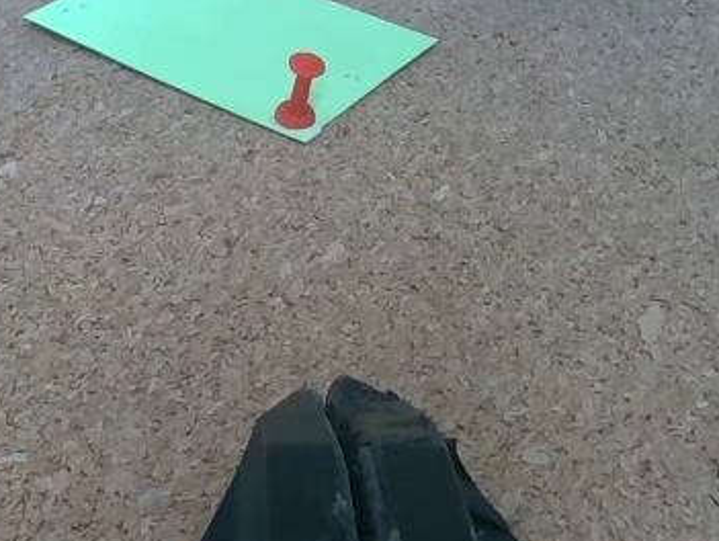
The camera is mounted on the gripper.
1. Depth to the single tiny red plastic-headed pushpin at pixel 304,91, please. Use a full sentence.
The single tiny red plastic-headed pushpin at pixel 304,91 appears at a camera distance of 16.4 centimetres.
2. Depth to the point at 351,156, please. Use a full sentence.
The point at 351,156 appears at a camera distance of 15.0 centimetres.
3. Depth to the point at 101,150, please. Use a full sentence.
The point at 101,150 appears at a camera distance of 14.5 centimetres.
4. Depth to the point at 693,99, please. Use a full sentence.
The point at 693,99 appears at a camera distance of 17.4 centimetres.
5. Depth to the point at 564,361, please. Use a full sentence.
The point at 564,361 appears at a camera distance of 11.8 centimetres.
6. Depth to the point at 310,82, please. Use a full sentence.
The point at 310,82 appears at a camera distance of 16.6 centimetres.
